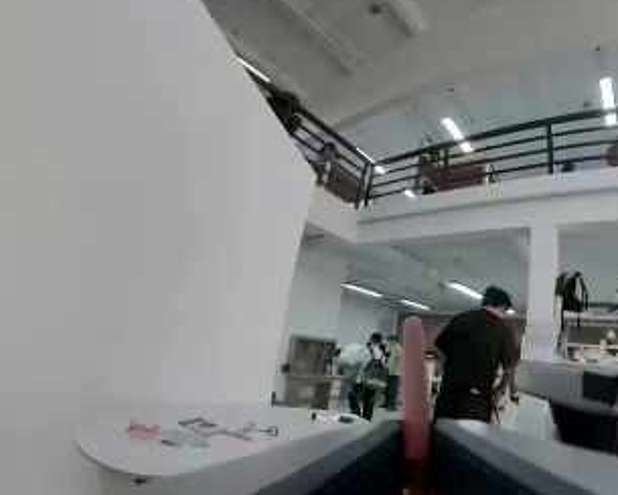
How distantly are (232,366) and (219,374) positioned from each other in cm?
6.7

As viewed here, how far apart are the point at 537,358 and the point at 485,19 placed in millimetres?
4984

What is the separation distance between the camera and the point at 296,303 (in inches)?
190.96

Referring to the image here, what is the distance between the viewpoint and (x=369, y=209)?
3798 millimetres

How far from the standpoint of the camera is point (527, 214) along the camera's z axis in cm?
223.6

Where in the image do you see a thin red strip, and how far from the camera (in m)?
[414, 459], 0.090 m

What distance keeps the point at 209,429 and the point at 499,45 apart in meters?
5.165

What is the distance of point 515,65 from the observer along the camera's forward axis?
3.273 metres

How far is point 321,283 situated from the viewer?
16.937 feet

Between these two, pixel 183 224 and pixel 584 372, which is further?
pixel 183 224

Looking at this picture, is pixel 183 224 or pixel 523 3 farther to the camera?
pixel 523 3

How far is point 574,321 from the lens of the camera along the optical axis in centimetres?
173.7

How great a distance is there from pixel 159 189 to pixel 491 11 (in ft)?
17.508

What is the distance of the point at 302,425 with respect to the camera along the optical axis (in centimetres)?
121.3

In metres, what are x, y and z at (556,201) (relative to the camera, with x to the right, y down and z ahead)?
(2.067, -0.458, 2.047)

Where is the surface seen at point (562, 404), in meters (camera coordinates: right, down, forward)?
(0.167, 0.110, 0.144)

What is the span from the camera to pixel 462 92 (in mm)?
5280

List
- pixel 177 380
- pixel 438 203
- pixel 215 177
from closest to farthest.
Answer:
1. pixel 177 380
2. pixel 215 177
3. pixel 438 203
